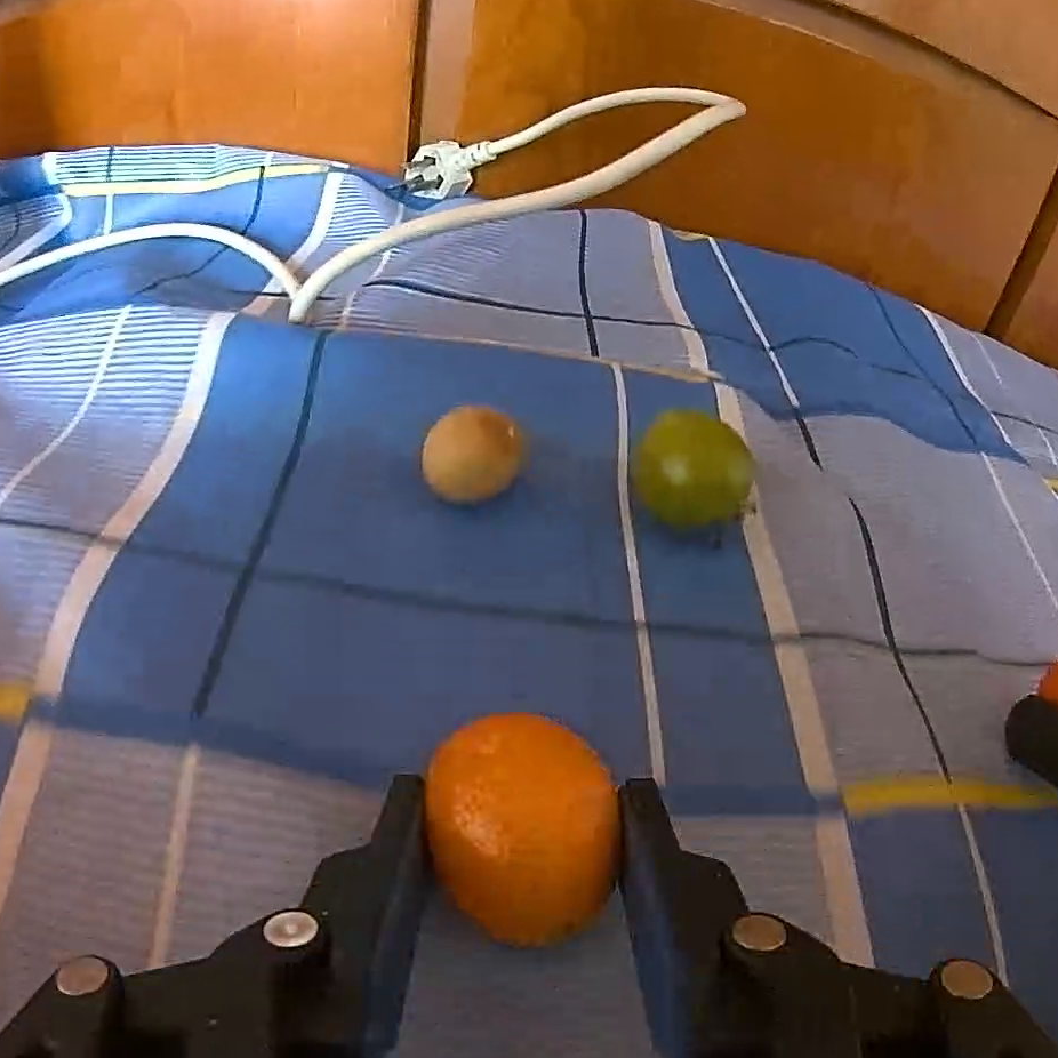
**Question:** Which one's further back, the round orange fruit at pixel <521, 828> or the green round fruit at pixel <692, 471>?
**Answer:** The green round fruit

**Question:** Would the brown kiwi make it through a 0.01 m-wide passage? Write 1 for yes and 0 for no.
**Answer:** 0

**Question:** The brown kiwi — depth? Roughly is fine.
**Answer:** 0.18 m

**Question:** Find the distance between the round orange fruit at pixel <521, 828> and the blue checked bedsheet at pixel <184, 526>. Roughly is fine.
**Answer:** 0.12 m

